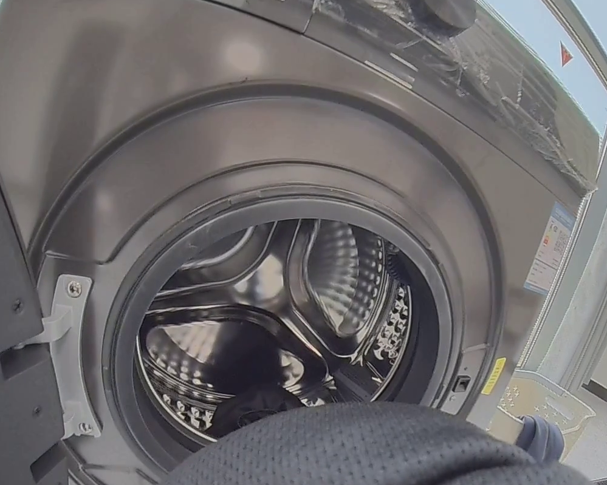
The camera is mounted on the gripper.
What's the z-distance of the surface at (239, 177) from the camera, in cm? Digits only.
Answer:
21.8
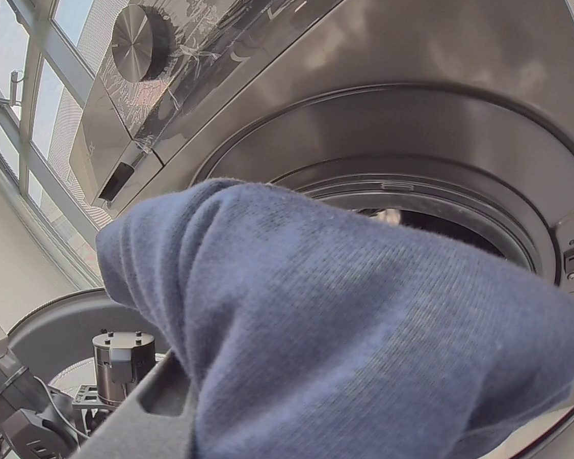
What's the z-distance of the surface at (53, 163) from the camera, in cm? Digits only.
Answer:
177.6
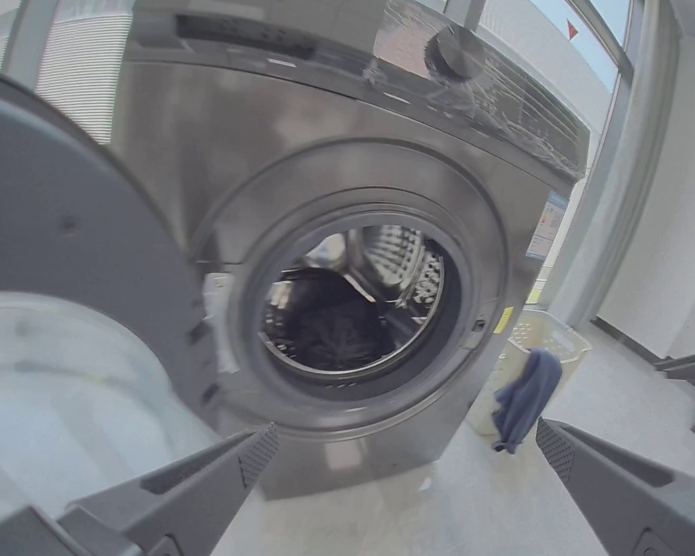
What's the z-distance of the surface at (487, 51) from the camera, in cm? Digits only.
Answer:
22.2
